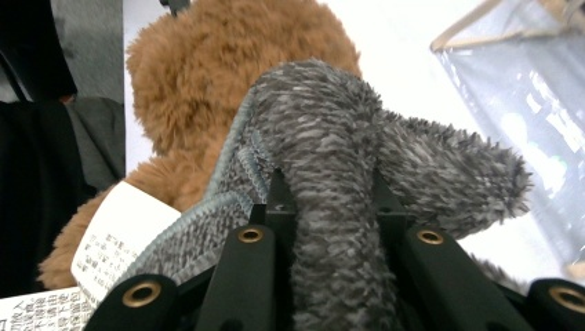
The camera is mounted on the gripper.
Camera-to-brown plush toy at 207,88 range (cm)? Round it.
I'd estimate 16 cm.
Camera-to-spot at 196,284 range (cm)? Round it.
I'd estimate 7 cm.
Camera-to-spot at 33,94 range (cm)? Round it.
I'd estimate 44 cm.
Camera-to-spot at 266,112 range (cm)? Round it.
I'd estimate 10 cm.
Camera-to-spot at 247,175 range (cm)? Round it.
I'd estimate 11 cm.
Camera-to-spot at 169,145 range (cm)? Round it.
I'd estimate 17 cm.
